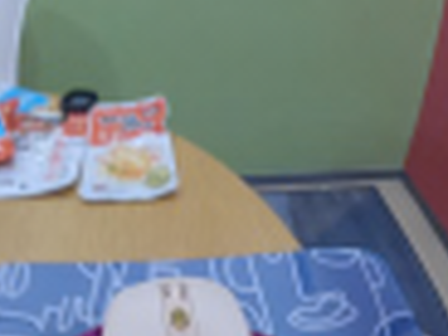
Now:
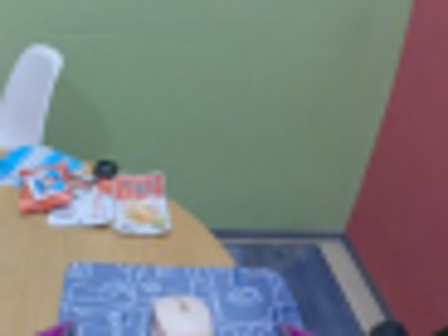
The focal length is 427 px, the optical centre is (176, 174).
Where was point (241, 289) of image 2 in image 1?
[315, 298]
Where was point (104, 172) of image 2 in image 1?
[76, 106]
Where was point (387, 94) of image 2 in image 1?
[441, 5]
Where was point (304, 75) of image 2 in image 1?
out of view
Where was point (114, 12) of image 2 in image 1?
out of view
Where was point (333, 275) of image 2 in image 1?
[396, 221]
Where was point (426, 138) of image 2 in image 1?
out of view
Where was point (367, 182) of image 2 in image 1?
[427, 110]
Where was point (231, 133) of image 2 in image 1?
[264, 59]
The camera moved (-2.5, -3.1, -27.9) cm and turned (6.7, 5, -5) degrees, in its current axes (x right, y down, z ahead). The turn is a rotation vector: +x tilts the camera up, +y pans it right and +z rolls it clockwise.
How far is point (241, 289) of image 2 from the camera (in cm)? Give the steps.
Match in image 1: (315, 298)
Lens distortion: too large to triangulate
Depth ≈ 54.7 cm
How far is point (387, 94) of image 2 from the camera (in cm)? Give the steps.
Match in image 1: (441, 5)
Lens distortion: too large to triangulate
Depth ≈ 155.8 cm
